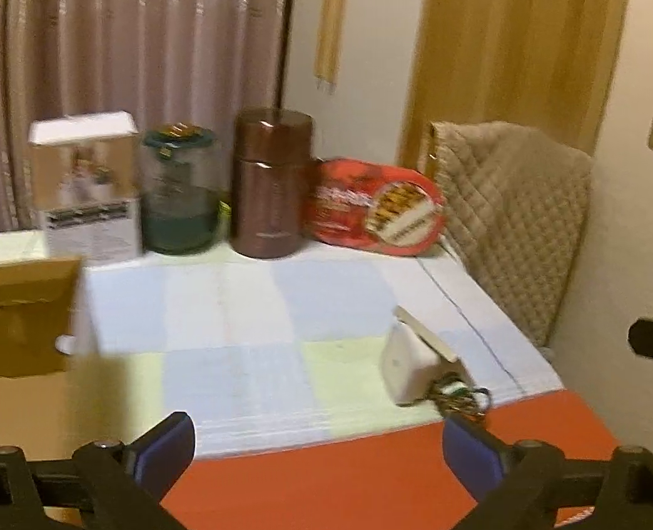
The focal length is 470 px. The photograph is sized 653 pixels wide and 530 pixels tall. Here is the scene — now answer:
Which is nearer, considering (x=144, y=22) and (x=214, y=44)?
(x=144, y=22)

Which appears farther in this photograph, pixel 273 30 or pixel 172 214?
pixel 273 30

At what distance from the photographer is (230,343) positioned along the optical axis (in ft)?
1.597

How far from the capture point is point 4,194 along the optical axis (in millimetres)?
1279

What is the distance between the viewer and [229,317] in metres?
0.525

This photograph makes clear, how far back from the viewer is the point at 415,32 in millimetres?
697

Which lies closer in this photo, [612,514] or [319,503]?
[612,514]

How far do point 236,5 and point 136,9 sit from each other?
1.044 ft

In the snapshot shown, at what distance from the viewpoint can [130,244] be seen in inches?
23.17

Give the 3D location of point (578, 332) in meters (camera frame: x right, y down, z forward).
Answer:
(0.611, 0.152, 1.006)

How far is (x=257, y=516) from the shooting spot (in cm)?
31.4

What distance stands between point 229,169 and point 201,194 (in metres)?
0.054

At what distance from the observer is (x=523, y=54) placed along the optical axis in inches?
29.59

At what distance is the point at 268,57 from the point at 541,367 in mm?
1263

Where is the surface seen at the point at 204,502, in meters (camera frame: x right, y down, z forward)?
(-0.094, 0.182, 0.317)

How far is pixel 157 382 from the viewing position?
42.2 centimetres

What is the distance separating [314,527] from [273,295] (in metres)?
0.312

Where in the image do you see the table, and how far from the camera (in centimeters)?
(270, 310), 54.8 centimeters
